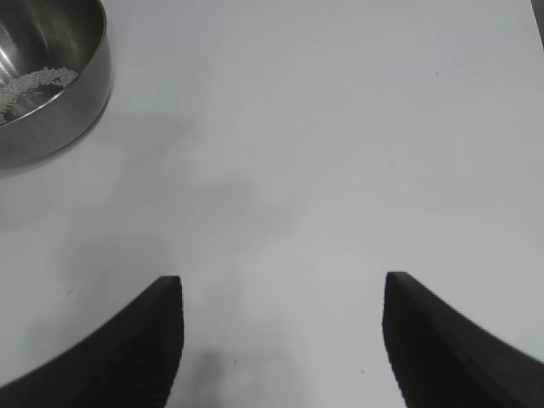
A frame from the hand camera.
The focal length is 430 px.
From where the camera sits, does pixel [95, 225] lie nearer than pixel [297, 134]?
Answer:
Yes
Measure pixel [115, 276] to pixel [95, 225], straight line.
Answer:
44mm
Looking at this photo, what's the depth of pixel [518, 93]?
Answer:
399mm
